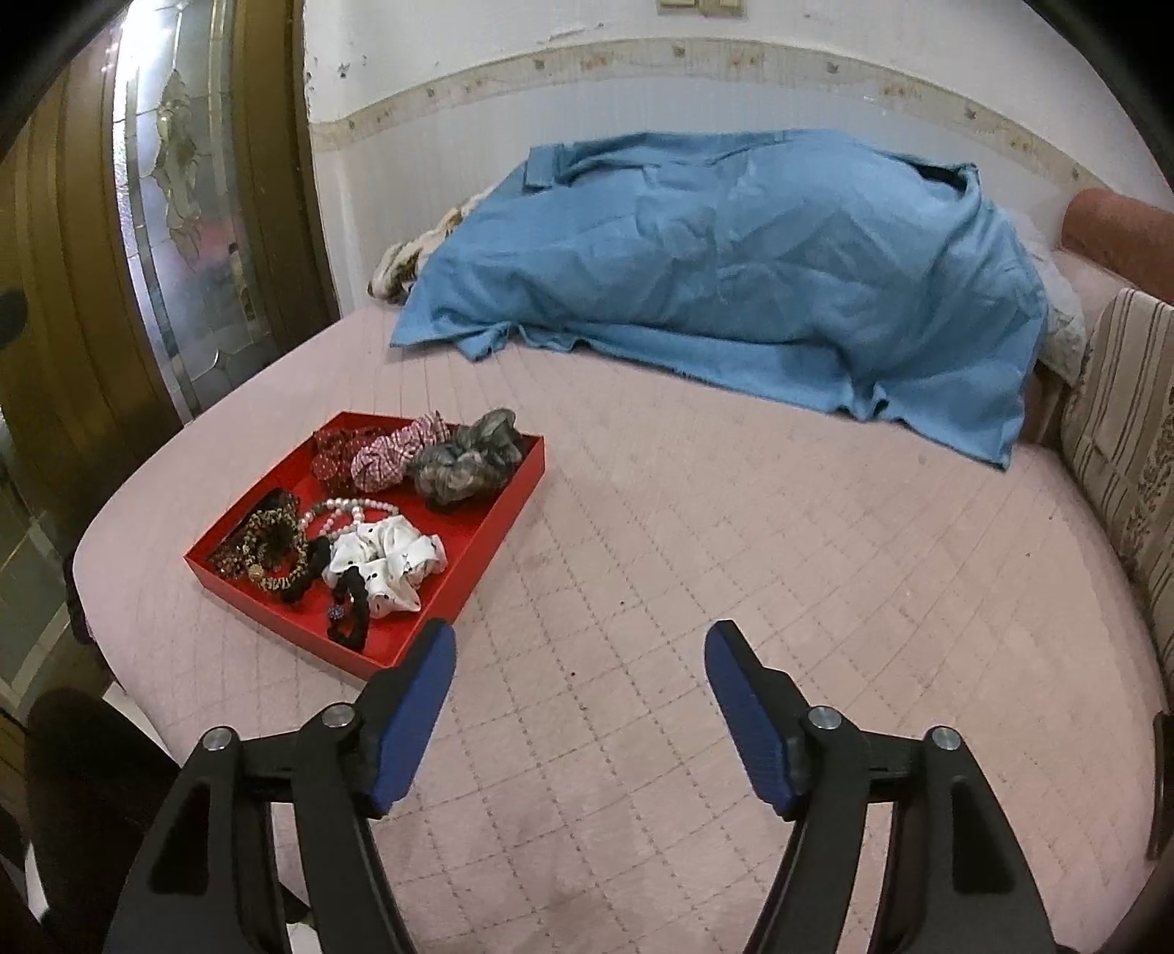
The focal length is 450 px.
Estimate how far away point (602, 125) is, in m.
0.68
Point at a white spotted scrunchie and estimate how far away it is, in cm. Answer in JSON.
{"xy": [389, 555], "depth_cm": 26.2}
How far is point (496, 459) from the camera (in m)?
0.33
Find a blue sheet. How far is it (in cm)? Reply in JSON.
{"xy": [734, 272], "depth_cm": 49.2}
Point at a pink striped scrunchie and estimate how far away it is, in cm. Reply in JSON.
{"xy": [386, 456], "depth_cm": 34.1}
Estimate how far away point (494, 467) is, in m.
0.32
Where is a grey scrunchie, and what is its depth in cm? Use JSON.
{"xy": [467, 459], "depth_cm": 30.7}
